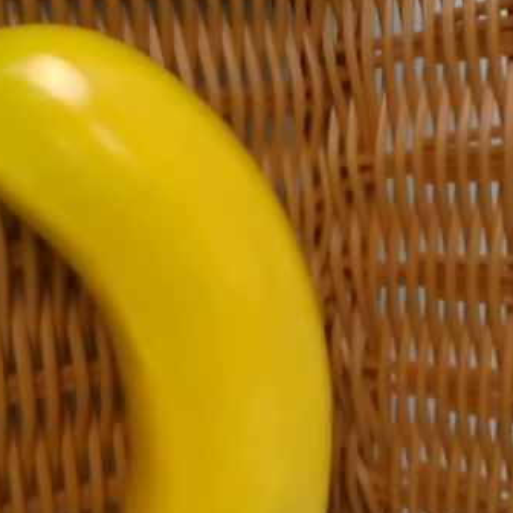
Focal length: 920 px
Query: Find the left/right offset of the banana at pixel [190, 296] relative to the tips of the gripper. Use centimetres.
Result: left by 2.1
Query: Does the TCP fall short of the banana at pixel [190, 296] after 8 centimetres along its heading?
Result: No.
